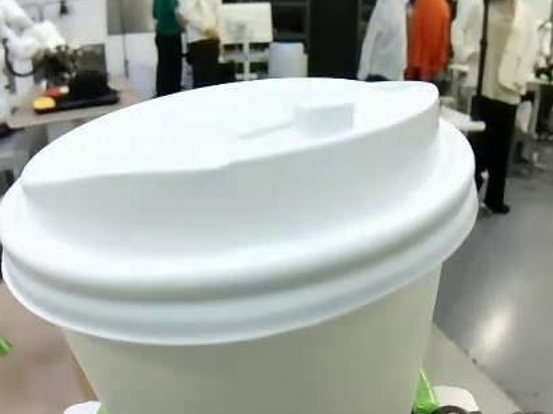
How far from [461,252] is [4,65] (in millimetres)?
2885

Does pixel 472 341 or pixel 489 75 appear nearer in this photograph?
pixel 472 341

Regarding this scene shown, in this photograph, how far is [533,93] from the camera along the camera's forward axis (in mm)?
3991

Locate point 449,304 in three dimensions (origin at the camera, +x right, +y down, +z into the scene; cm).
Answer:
(85.0, 46.7, 224.6)

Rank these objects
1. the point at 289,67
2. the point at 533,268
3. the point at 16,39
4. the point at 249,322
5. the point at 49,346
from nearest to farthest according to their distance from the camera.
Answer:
the point at 249,322, the point at 49,346, the point at 16,39, the point at 533,268, the point at 289,67

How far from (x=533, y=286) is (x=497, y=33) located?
154.6cm

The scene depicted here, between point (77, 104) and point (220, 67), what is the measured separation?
106.48 inches

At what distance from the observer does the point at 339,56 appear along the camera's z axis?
679.9 centimetres

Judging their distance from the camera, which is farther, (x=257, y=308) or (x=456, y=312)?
(x=456, y=312)

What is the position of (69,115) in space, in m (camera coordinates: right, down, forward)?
(-0.851, -0.389, 1.870)

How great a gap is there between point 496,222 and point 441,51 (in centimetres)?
192.0

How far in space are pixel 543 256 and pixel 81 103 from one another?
8.852 feet

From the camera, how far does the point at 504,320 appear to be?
211.4 cm

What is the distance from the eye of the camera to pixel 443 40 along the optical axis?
4.208 metres

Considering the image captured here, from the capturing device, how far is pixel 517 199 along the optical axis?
11.523ft

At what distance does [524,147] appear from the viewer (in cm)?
429.1

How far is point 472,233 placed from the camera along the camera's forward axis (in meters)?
2.931

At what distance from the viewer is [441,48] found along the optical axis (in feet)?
13.837

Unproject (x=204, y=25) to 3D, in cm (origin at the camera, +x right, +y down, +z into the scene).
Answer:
(-61.0, -157.2, 398.4)

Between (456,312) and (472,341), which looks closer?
(472,341)

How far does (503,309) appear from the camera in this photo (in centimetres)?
219.6

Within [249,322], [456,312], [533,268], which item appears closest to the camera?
[249,322]

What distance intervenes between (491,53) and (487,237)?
3.818ft
